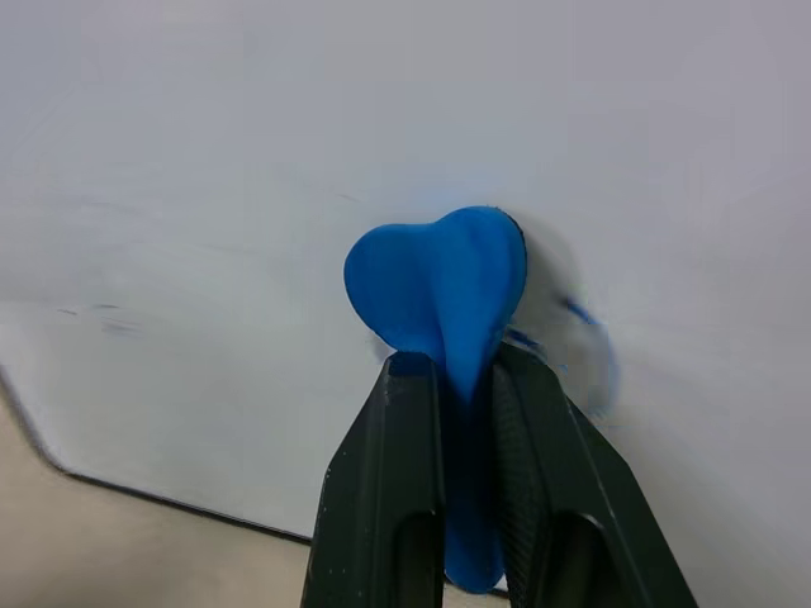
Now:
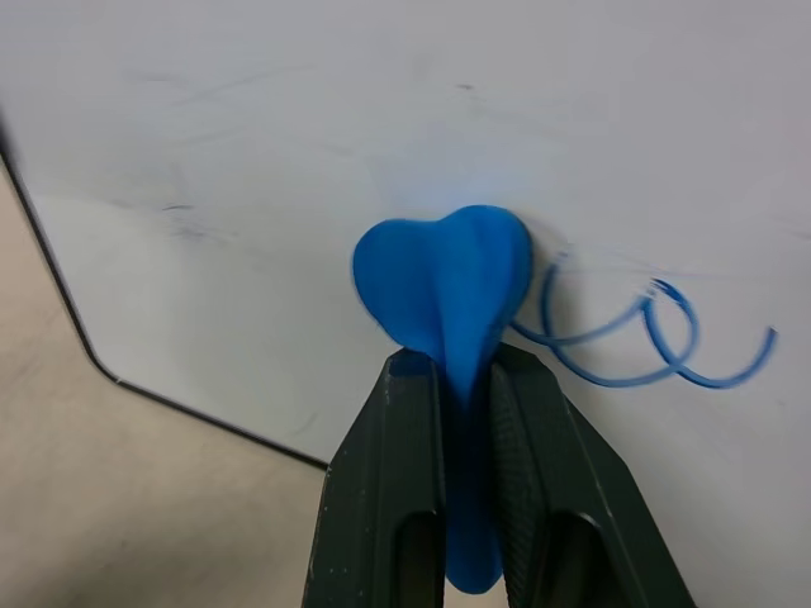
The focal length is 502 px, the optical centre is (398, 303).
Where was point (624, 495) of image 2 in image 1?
on the gripper
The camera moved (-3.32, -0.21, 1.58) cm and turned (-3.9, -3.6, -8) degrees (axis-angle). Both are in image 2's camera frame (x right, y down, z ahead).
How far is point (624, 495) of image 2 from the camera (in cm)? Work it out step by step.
Same point in image 1: it moves with the camera, so can't triangulate
Estimated depth ≈ 6.3 cm
